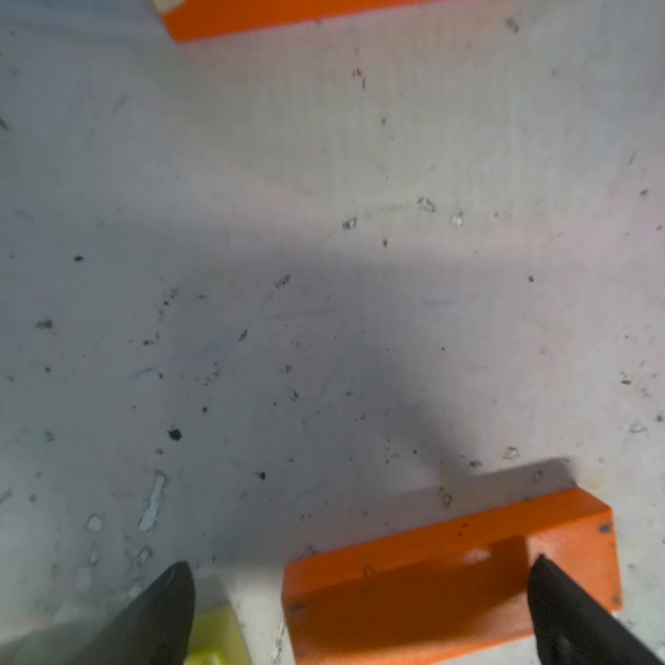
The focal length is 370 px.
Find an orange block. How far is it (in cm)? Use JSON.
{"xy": [418, 597], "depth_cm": 9.4}
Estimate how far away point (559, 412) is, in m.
0.108
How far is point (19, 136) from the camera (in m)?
0.088
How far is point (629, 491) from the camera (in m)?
0.112
